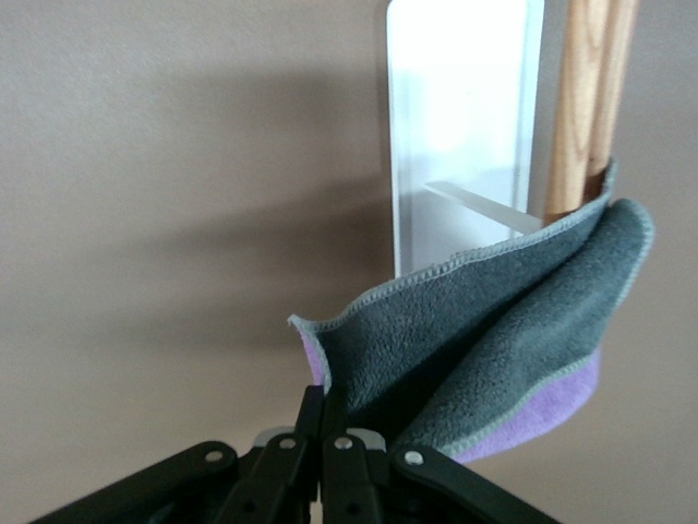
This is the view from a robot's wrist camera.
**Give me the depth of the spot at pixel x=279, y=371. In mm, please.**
331 millimeters

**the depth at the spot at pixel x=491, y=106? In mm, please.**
293 millimeters

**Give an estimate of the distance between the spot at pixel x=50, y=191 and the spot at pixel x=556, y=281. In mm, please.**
276 millimeters

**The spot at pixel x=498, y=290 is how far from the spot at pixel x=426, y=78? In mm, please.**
168 millimeters

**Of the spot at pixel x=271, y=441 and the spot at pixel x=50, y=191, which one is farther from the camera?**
The spot at pixel x=50, y=191

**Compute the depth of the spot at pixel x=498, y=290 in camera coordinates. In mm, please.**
172 millimeters

